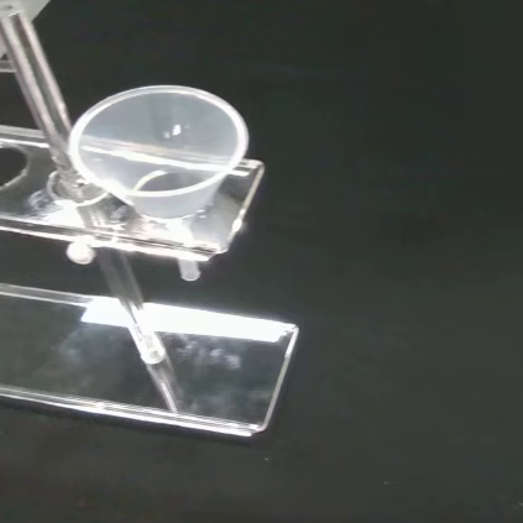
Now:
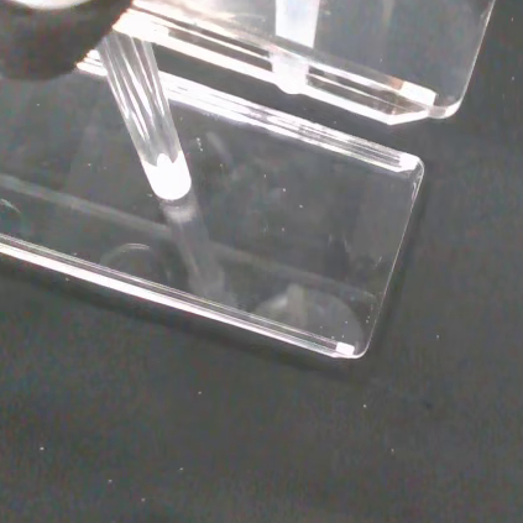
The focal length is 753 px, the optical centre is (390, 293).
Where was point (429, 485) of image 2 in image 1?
[306, 495]
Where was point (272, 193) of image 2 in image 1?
[211, 354]
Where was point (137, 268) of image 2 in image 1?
[134, 403]
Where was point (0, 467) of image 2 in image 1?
[56, 516]
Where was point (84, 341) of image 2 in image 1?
[104, 445]
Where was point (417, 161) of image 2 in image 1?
[294, 326]
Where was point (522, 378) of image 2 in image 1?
[361, 431]
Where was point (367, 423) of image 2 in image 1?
[268, 467]
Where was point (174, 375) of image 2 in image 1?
[155, 456]
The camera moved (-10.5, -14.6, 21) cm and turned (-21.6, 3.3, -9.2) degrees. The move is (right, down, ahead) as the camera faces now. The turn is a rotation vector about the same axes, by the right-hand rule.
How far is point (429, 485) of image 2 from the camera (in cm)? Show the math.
Same point in image 1: (306, 495)
Lens distortion: small
With the camera's turn undone = (306, 495) rotated by (21.6, -3.3, 9.2) degrees = (256, 188)
Parallax in y = 188 − 485 = -297 px
Pixels from centre = 188 − 293 = -105 px
Depth = (focal length × move down − pixels from centre × move ahead) ÷ parallax = (753 × (-14.6) − (-105) × 21) ÷ (-297) = (-10993.8 − (-2205)) ÷ (-297) = -8788.8 ÷ (-297) = 29.6 cm
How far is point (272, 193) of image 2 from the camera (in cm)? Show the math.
Same point in image 1: (211, 354)
Lens distortion: small
With the camera's turn undone = (211, 354) rotated by (21.6, -3.3, 9.2) degrees = (170, 27)
Parallax in y = 27 − 193 = -166 px
Pixels from centre = 27 − 293 = -266 px
Depth = (focal length × move down − pixels from centre × move ahead) ÷ parallax = (753 × (-14.6) − (-266) × 21) ÷ (-166) = (-10993.8 − (-5586)) ÷ (-166) = -5407.8 ÷ (-166) = 32.6 cm
